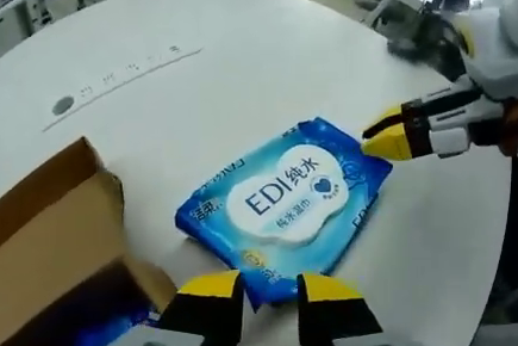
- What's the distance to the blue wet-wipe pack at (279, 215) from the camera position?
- The distance between the lens and the blue wet-wipe pack at (279, 215) is 18.5 cm.
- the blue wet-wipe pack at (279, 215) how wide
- The real width of the blue wet-wipe pack at (279, 215) is roughly 11.4 cm.
